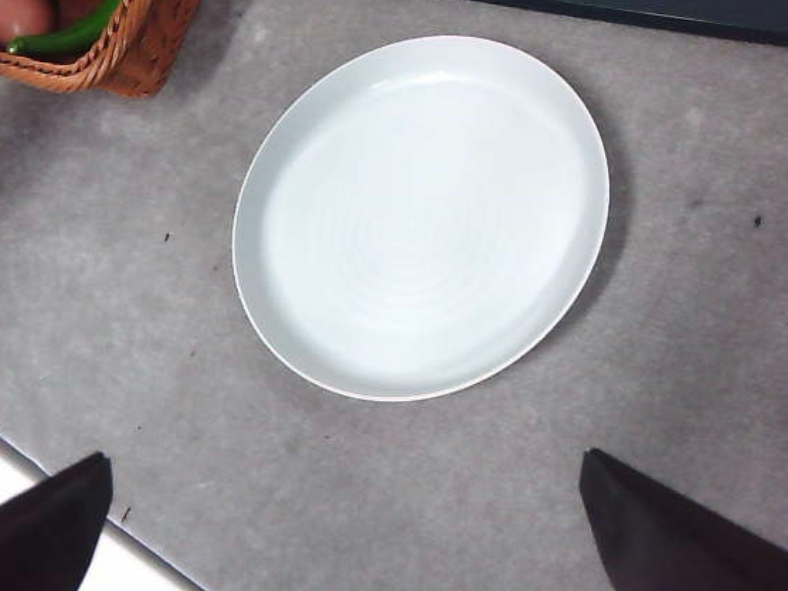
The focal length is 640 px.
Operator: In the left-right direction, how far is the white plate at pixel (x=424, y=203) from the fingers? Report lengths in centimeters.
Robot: About 3.9 cm to the right, I think.
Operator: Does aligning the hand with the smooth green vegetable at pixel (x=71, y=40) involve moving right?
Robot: no
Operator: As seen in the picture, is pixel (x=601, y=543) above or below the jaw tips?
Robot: In the picture, pixel (x=601, y=543) is below the jaw tips.
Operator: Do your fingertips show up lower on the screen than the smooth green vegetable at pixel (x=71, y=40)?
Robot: Yes.
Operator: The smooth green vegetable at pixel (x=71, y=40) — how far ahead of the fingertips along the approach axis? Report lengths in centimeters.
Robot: Still 32.4 cm.
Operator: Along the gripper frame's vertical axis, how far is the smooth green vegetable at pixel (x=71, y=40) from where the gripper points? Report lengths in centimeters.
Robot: It's 8.9 cm up in the gripper's frame.
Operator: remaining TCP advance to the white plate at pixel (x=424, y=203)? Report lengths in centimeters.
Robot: Roughly 21.5 cm ahead of the tips.
